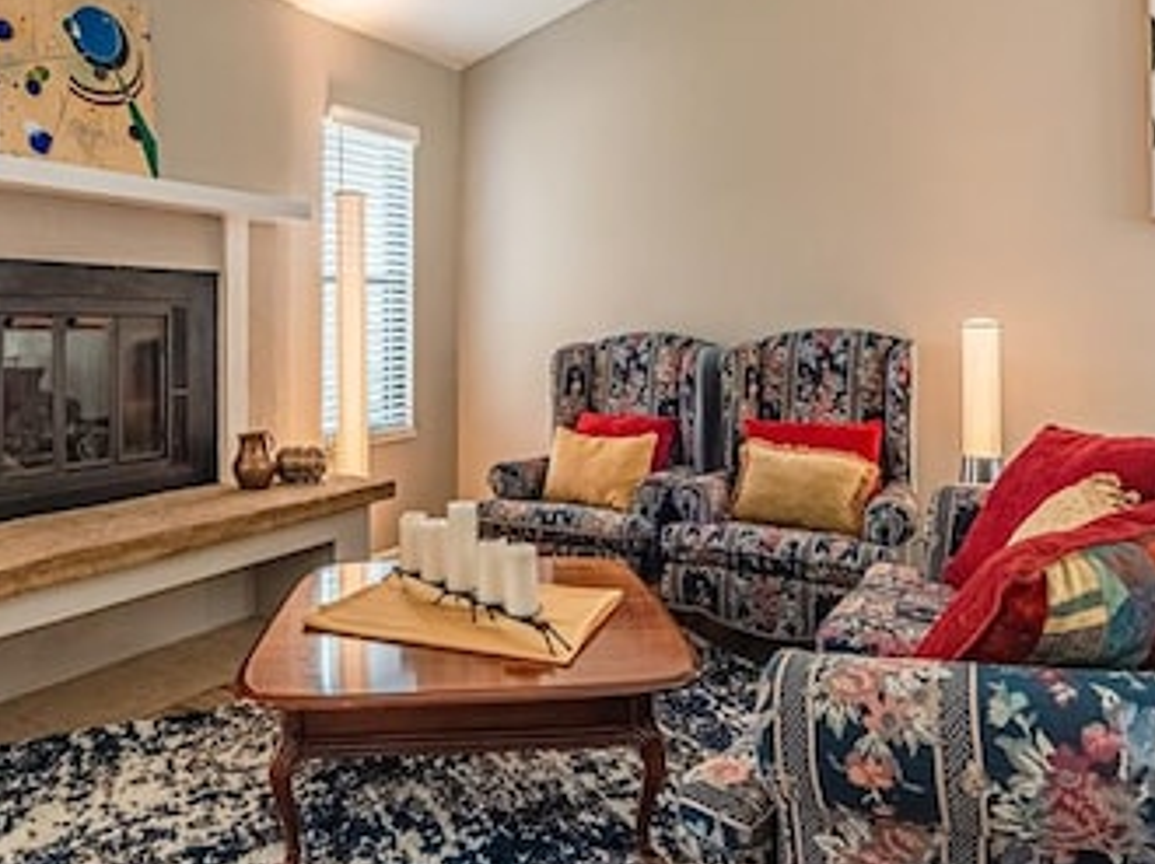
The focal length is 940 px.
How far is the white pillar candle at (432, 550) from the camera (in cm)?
237.5
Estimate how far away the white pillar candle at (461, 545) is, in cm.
232.4
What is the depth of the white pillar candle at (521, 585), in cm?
219.3
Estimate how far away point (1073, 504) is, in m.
2.10
